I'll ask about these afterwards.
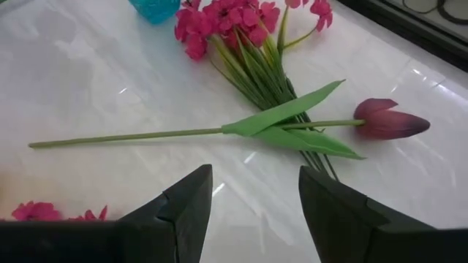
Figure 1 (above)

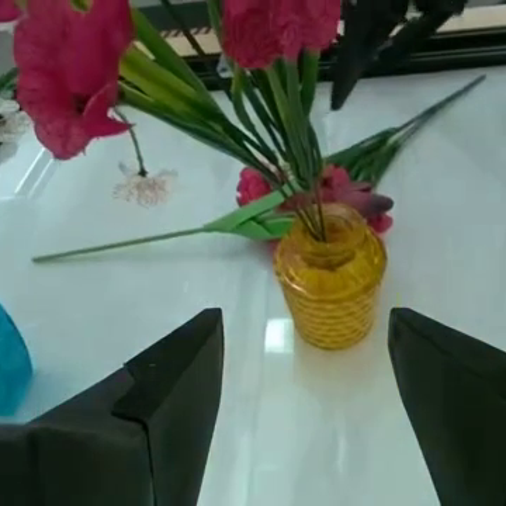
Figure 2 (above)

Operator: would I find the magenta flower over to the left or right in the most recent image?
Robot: Left.
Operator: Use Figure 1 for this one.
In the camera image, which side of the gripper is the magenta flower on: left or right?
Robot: Right.
